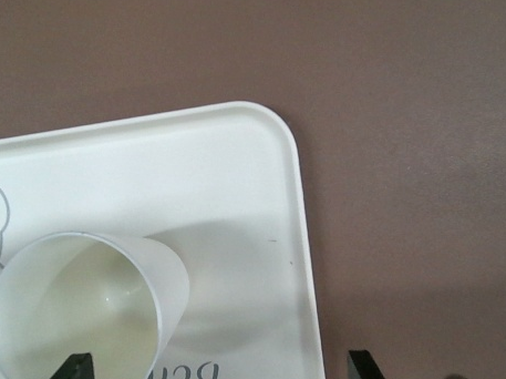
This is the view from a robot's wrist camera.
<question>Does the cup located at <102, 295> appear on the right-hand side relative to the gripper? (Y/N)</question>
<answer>N.</answer>
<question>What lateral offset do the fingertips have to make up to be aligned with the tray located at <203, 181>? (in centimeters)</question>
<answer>Roughly 1.5 centimeters to the left.</answer>
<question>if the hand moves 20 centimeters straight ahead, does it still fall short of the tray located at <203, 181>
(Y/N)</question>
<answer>N.</answer>
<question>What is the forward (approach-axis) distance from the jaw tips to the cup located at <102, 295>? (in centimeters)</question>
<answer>8.8 centimeters from the fingertips.</answer>
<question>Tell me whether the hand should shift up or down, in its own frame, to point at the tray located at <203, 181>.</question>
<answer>You'd move up.</answer>
